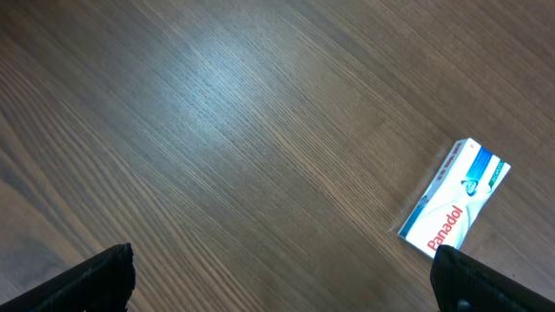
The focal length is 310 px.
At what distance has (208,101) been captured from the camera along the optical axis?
32.3 centimetres

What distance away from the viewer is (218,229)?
0.31m

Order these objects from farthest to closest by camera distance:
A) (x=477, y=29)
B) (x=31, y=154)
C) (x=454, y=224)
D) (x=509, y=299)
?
(x=477, y=29) → (x=31, y=154) → (x=454, y=224) → (x=509, y=299)

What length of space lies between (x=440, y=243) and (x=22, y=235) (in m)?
0.40

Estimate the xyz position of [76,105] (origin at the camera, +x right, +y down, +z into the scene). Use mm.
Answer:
(-206, -52, 319)

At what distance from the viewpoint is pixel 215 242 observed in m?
0.31

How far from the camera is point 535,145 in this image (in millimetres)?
329

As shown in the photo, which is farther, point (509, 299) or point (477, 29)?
point (477, 29)

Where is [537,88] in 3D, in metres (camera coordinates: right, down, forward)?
(0.291, -0.076, 0.336)

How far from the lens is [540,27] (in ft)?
1.12

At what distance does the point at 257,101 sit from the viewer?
0.32 m

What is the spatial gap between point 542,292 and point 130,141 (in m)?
0.45

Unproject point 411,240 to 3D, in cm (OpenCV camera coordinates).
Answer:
(12.8, 8.1, 29.3)

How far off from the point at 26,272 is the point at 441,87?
0.46m

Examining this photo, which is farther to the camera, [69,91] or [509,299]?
[69,91]

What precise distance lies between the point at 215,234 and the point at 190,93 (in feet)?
0.48

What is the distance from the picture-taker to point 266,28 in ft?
1.09

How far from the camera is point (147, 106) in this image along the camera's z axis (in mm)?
320

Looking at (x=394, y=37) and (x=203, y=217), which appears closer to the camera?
(x=203, y=217)

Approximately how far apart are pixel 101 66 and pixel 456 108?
38.1 centimetres

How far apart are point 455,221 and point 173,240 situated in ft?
0.90

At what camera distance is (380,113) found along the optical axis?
327 mm

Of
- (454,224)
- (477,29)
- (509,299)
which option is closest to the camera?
(509,299)
